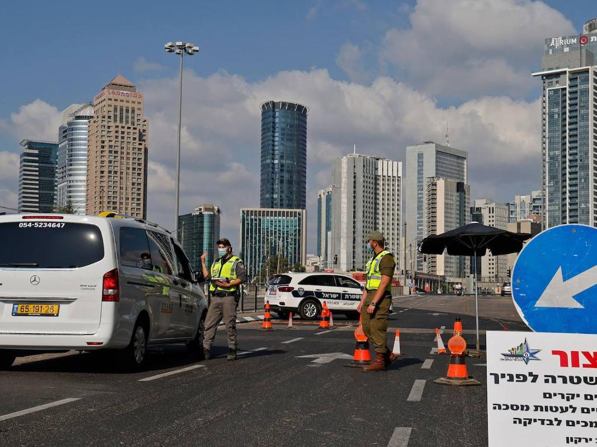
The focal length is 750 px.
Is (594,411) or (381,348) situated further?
(381,348)

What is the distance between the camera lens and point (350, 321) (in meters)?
27.9

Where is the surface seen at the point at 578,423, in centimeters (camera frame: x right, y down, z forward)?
(140, 100, 373)

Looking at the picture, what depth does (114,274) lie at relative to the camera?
32.4ft

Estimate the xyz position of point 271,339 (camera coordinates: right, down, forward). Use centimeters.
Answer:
(-62, 263, 1704)

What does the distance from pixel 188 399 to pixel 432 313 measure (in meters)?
29.0

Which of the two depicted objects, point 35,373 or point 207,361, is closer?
point 35,373

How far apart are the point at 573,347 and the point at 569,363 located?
8cm

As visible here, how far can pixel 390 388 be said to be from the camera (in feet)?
29.6

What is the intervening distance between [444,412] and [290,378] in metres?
2.90

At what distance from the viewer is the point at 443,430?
634 centimetres

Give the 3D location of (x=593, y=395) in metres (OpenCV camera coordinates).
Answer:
(1.48, 0.86, 3.75)

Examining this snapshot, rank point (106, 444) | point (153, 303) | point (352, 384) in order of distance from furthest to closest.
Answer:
point (153, 303), point (352, 384), point (106, 444)

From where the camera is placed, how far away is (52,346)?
9.65 metres

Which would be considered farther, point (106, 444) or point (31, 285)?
point (31, 285)

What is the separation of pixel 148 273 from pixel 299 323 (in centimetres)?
1438

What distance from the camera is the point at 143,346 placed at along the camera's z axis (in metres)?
10.8

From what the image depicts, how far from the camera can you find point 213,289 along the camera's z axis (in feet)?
40.5

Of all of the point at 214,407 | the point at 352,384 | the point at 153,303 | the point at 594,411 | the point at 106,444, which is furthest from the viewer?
the point at 153,303

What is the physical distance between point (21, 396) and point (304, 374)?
3.77m

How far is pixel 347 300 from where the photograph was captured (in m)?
27.8

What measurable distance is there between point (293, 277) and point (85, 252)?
17511mm

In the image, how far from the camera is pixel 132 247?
10.7m
